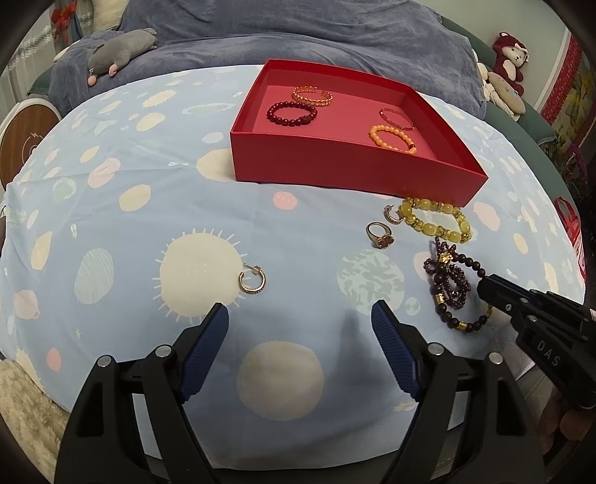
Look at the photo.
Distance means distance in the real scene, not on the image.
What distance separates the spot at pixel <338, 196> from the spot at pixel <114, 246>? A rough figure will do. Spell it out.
Nineteen centimetres
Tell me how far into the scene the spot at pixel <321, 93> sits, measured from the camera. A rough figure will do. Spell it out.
Thirty centimetres
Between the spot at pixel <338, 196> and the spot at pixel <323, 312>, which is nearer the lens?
The spot at pixel <323, 312>
